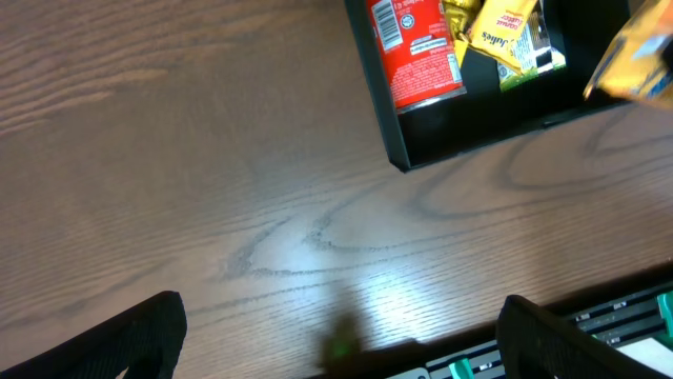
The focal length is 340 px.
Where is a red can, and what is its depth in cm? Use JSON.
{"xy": [414, 40], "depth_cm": 26.9}
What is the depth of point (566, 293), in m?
0.385
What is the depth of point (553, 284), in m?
0.384
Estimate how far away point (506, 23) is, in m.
0.284
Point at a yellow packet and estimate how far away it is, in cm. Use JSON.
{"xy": [498, 25], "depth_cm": 28.4}
